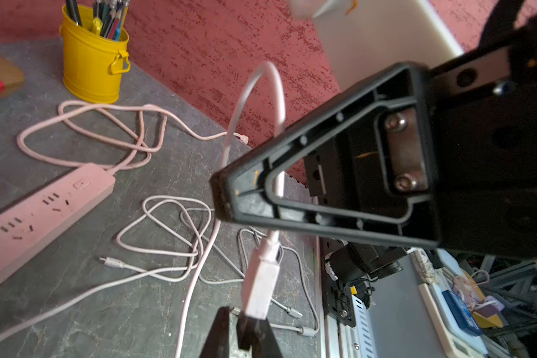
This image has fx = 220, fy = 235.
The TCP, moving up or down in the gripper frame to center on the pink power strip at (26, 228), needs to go 43 millimeters down.
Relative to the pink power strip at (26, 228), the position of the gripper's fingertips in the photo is lower.
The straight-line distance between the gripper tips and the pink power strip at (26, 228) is 254 millimeters.
